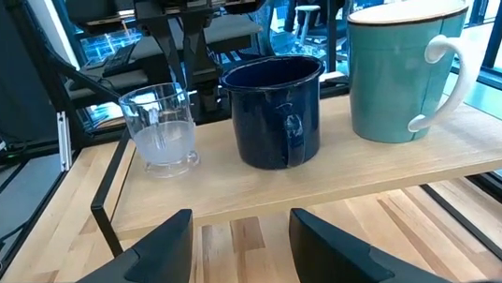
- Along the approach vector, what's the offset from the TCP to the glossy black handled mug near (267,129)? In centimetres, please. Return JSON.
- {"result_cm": 18.1}
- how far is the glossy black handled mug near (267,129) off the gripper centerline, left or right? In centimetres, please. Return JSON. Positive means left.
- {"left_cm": -3.8}
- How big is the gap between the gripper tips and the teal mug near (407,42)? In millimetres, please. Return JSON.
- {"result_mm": 240}
